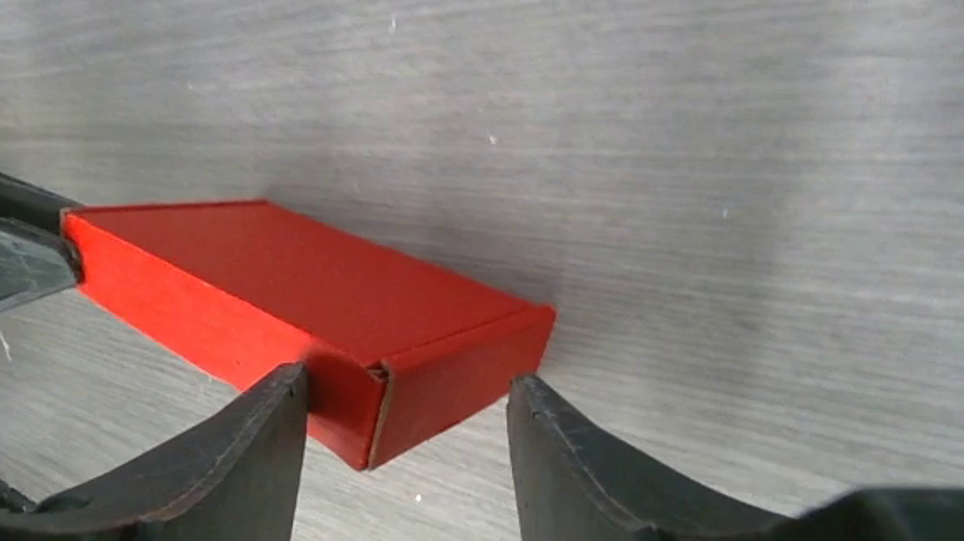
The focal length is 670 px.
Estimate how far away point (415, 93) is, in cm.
21.6
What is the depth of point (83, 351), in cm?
36.1
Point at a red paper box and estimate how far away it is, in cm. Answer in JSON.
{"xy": [247, 288], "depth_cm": 16.7}
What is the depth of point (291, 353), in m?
0.15
